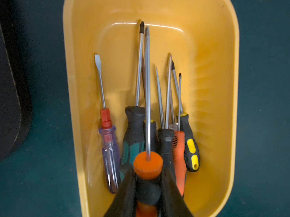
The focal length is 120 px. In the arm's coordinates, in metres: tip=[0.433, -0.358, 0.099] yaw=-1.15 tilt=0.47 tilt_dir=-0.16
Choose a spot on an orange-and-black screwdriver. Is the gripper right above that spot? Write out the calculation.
Orange-and-black screwdriver: pixel (148, 163)
Where the gripper would land: (149, 175)
Error right in the image: about -0.004 m
Error up in the image: about 0.017 m
Image right, in the arm's axes = (cos(yaw), sin(yaw)) = (cos(-1.15), sin(-1.15)) = (0.408, -0.913)
Image up, in the arm's axes = (-sin(yaw), cos(yaw)) = (0.913, 0.408)
Move = error right * image right + error up * image up = -0.004 * (0.408, -0.913) + 0.017 * (0.913, 0.408) = (0.014, 0.011) m
Target = tip + move = (0.433, -0.358) + (0.014, 0.011) = (0.447, -0.347) m
Length of the move = sqrt(0.014^2 + 0.011^2) = 0.018 m
Lined up (within 0.02 m)? 0.018 < 0.02, so yes
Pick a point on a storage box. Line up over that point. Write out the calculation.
Storage box: pixel (222, 94)
Where the gripper would land: (149, 175)
Error right in the image: about 0.095 m
Error up in the image: about 0.060 m
Image right, in the arm's axes = (cos(yaw), sin(yaw)) = (cos(-1.15), sin(-1.15)) = (0.408, -0.913)
Image up, in the arm's axes = (-sin(yaw), cos(yaw)) = (0.913, 0.408)
Move = error right * image right + error up * image up = 0.095 * (0.408, -0.913) + 0.060 * (0.913, 0.408) = (0.094, -0.062) m
Target = tip + move = (0.433, -0.358) + (0.094, -0.062) = (0.527, -0.420) m
Length of the move = sqrt(0.094^2 + (-0.062)^2) = 0.113 m
Lined up before the move (within 0.02 m)? 0.113 >= 0.02, so no
